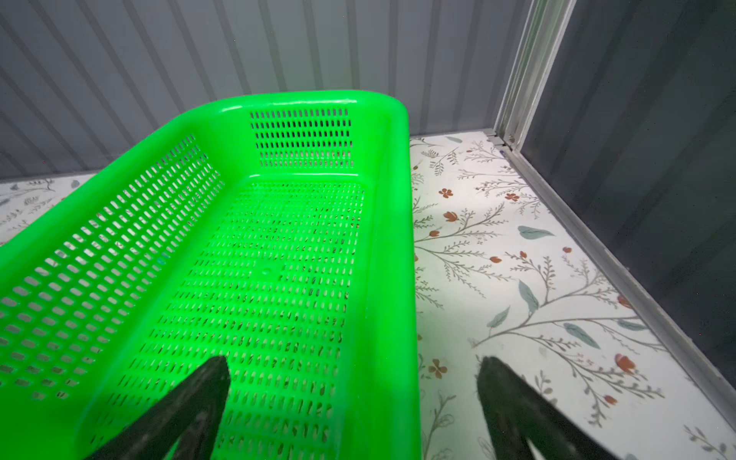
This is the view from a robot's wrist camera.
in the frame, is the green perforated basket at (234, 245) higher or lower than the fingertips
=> higher
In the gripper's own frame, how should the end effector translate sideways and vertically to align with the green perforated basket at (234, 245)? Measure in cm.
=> 12.2 to the left and 5.1 down
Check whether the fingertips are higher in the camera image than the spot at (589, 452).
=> yes
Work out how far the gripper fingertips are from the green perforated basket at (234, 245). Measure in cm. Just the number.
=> 21.5
